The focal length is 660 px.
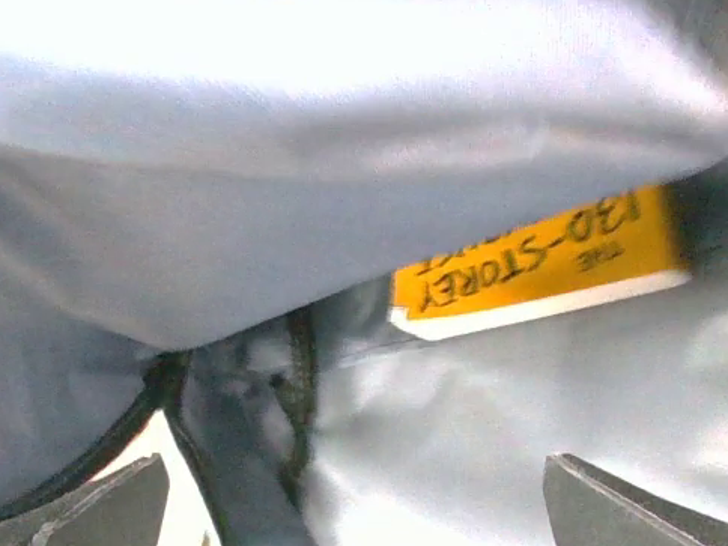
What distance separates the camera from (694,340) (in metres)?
0.25

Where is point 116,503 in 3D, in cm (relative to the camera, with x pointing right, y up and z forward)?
(-4.3, -4.0, 11.2)

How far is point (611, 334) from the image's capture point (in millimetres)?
263

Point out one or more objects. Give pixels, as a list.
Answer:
- yellow book [537, 254]

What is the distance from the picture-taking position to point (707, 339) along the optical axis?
0.802 feet

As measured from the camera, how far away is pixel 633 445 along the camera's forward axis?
24.9 cm

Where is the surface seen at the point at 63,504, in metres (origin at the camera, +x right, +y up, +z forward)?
(-0.049, -0.038, 0.104)

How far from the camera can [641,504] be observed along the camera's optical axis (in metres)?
0.10

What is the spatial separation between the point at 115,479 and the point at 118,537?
0.033 ft

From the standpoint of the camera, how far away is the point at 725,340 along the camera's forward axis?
242 mm

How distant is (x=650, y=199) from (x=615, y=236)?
0.02 meters

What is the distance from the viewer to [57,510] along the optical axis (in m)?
0.10

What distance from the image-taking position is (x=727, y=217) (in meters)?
0.25
